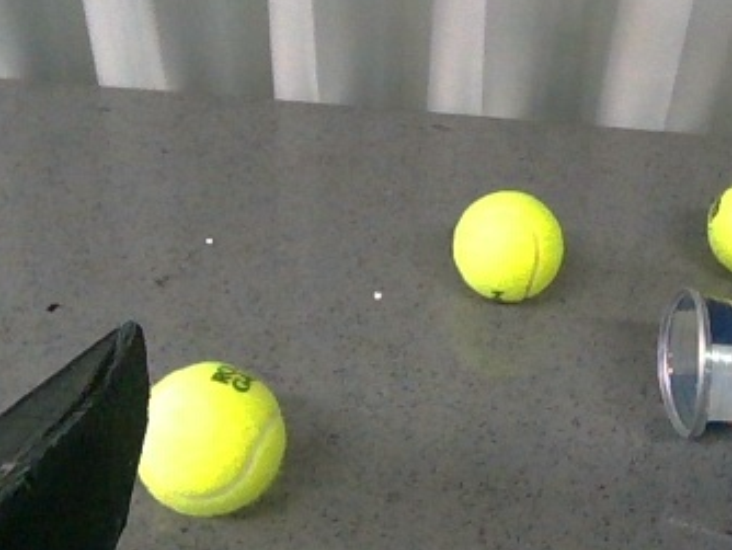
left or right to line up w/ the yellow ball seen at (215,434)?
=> For the yellow ball seen at (215,434), it's left.
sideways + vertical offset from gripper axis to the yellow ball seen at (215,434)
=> Shift 9.3 cm to the left and 20.6 cm down.
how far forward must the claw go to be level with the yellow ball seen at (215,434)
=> Approximately 18.6 cm.
